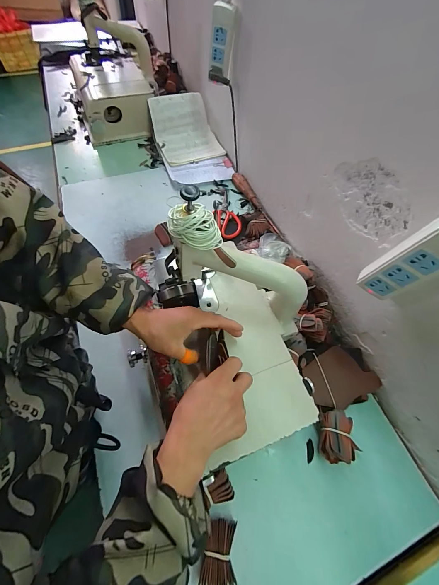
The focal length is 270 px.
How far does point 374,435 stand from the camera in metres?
0.566

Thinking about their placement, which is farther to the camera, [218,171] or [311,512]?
[218,171]

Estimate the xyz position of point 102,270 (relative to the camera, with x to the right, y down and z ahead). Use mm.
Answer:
(-166, -35, 369)

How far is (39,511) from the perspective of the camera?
0.259 metres

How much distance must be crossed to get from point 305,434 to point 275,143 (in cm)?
76.3

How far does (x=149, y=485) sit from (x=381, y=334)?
0.453 m

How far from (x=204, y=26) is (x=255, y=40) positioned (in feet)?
2.556

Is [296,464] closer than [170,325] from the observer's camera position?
No

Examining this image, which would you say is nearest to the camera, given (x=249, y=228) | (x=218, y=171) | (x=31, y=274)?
(x=31, y=274)

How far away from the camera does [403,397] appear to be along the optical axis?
1.734ft

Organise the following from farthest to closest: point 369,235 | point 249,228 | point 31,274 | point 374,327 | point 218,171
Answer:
point 218,171 > point 249,228 > point 374,327 > point 369,235 > point 31,274

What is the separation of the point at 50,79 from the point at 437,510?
1.733 meters

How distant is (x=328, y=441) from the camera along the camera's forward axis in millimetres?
506

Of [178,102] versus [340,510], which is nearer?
[340,510]

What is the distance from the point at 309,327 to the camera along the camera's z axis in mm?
560

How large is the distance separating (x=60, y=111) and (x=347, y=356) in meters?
1.207

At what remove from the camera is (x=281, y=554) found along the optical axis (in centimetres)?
47.3

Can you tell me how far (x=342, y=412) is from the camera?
0.551 metres

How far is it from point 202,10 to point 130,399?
1.421 metres

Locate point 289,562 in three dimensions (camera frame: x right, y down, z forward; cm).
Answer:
(10.4, 40.0, 47.0)

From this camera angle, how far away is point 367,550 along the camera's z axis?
483 mm

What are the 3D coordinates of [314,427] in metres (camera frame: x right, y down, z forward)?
(0.178, 0.250, 0.562)

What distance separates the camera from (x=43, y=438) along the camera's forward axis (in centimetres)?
26.2
